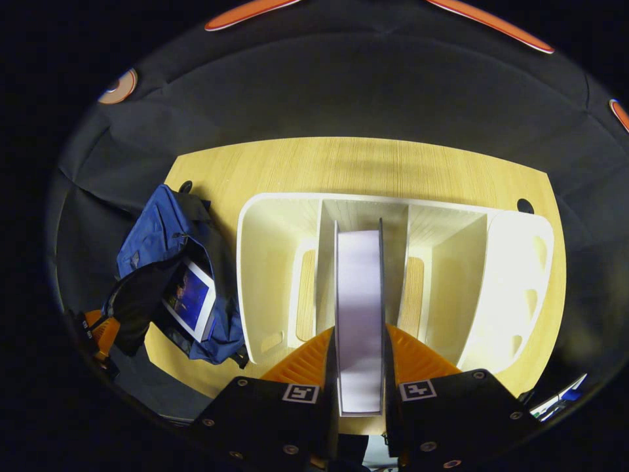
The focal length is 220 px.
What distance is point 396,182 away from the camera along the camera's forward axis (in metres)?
0.354

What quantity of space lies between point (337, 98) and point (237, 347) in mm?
520

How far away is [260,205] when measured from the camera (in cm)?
20.8

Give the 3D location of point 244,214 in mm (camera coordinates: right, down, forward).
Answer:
(-74, -26, 208)

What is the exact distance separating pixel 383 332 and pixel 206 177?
0.540 metres

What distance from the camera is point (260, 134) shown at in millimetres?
408

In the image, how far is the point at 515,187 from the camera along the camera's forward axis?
11.25 inches

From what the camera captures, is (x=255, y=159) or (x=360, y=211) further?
(x=255, y=159)

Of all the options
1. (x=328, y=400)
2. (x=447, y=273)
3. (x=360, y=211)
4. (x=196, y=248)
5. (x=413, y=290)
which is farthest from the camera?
(x=196, y=248)

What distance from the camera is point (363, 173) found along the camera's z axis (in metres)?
0.372

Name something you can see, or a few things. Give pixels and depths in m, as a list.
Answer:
- upright book (359,295): 0.130 m

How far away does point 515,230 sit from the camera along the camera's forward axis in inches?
5.08

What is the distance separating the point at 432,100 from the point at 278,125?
0.951 feet

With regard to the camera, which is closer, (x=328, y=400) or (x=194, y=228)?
(x=328, y=400)

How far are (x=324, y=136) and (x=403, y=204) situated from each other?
1.081ft

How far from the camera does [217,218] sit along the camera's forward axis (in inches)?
17.14

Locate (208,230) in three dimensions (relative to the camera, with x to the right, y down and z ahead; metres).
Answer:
(-0.208, -0.013, 0.371)

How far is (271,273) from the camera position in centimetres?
29.4
